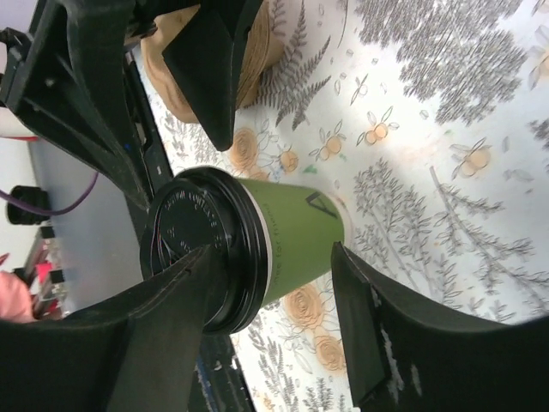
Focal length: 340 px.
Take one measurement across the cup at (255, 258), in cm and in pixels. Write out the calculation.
Real span ≈ 11.2 cm
Endpoints: (144, 235), (325, 273)
Span in the image = sqrt((325 - 144)^2 + (273 - 235)^2) = 185 px
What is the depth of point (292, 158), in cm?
27.2
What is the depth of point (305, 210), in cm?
19.4
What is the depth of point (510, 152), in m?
0.173
